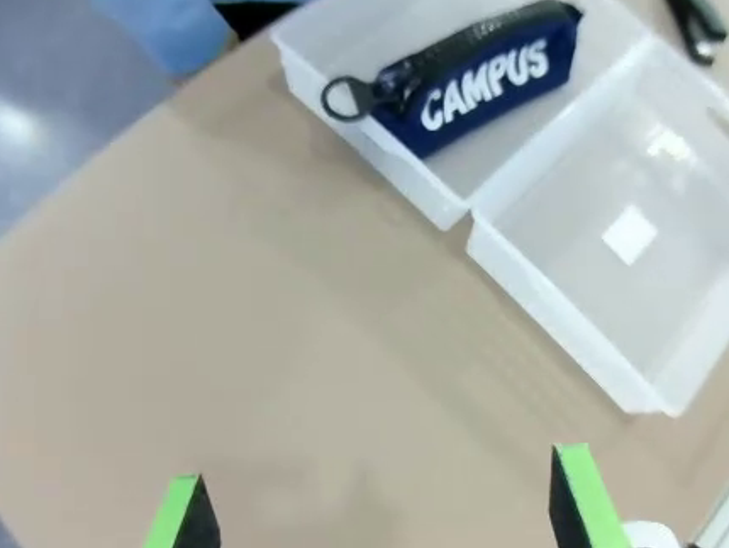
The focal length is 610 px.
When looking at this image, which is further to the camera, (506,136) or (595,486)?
(506,136)

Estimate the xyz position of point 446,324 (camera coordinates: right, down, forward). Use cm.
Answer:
(6.5, 4.0, 48.1)

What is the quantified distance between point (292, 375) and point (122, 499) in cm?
16.1

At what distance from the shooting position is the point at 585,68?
58.2 centimetres

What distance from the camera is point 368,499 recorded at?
43.1 centimetres

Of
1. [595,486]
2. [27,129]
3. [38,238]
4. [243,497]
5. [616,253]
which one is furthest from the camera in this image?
[27,129]

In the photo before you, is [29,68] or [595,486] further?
[29,68]

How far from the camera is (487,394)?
466mm

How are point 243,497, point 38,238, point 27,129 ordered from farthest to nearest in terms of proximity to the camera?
point 27,129
point 38,238
point 243,497

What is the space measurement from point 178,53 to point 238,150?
0.20m

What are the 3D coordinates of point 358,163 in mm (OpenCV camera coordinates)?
(-5, -94, 521)

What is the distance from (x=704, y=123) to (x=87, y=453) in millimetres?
623

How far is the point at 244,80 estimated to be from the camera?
0.54 metres

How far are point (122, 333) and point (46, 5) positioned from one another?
1.74m

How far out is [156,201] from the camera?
19.43 inches

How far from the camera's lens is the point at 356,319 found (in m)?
0.48

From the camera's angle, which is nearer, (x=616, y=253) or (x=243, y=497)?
(x=243, y=497)

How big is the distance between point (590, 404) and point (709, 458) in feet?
0.43

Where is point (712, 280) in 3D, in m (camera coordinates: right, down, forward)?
(0.329, 0.003, 0.517)

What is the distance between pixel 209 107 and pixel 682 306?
46.1cm

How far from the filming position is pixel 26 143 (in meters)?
1.51

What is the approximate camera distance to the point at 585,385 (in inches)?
18.69

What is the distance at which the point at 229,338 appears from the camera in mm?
462
